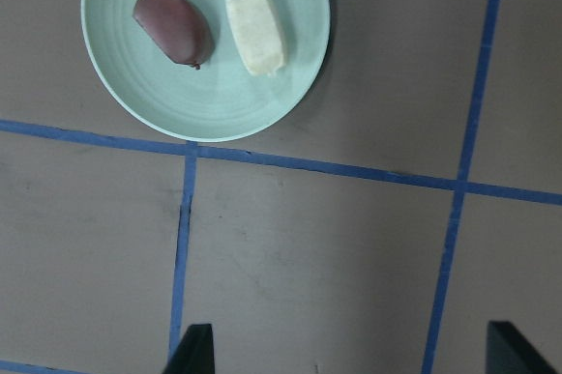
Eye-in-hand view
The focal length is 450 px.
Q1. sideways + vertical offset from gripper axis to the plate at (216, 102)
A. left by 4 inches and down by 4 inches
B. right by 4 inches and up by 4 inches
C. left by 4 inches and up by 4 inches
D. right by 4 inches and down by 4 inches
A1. C.

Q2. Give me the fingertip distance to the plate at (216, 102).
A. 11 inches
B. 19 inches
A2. A.

